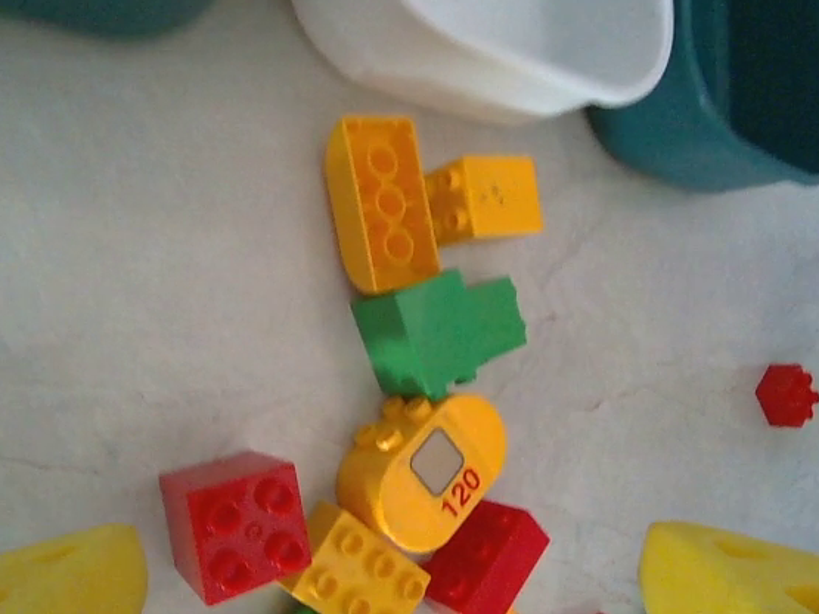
If a crop box centered on the red block located at column 236, row 523 were slid until it was centered on the green brick located at column 440, row 331, would it slide left or right? Answer: right
Packing a shelf left to right in the order shown in the photo, does the red block located at column 236, row 523 go in before or after the studded yellow brick located at column 359, row 577? Answer: before
Sweeping your gaze up the frame from its lower edge, which would you notice first, the studded yellow brick located at column 359, row 577 or the orange long brick located at column 384, row 201? Answer: the studded yellow brick
